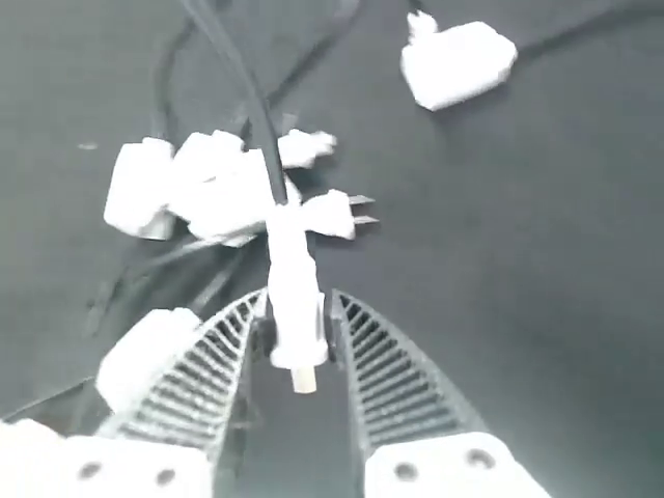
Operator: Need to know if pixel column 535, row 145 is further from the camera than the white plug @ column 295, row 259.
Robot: Yes
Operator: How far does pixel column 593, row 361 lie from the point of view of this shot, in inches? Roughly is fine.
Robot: 9 inches
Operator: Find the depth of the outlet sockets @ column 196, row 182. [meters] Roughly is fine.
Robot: 0.26 meters
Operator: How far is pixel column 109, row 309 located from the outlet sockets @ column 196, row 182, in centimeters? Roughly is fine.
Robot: 9 centimeters
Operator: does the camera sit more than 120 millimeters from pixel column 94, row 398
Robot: Yes
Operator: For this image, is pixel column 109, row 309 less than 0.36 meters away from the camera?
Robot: Yes
